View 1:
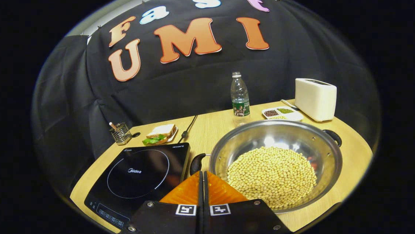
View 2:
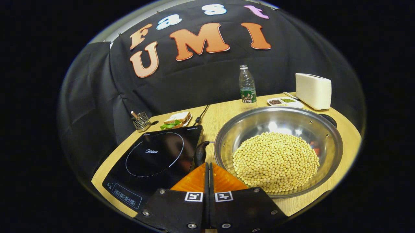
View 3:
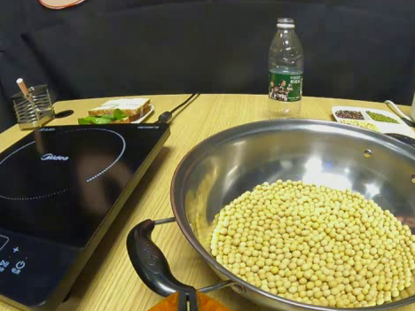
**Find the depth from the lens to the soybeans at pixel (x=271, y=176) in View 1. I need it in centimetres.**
17.8

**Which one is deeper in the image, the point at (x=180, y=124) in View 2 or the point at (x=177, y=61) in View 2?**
point at (x=177, y=61) in View 2

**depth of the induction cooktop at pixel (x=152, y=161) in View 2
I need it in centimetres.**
20.3

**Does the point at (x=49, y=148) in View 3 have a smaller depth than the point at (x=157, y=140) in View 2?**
No

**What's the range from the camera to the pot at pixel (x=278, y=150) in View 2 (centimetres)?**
19.0

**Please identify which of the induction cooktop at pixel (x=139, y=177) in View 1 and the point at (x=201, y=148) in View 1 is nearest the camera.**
induction cooktop at pixel (x=139, y=177) in View 1

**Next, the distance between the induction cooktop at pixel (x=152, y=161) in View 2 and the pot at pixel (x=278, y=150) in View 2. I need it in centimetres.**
29.7

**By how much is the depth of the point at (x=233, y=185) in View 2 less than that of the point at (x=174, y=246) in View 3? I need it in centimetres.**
17.0

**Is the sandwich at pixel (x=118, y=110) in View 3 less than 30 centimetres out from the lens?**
No

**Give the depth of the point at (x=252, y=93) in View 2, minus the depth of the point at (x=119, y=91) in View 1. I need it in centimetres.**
-26.2

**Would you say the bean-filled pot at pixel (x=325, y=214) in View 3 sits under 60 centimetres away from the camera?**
Yes

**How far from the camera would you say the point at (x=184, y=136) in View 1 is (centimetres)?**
40.0

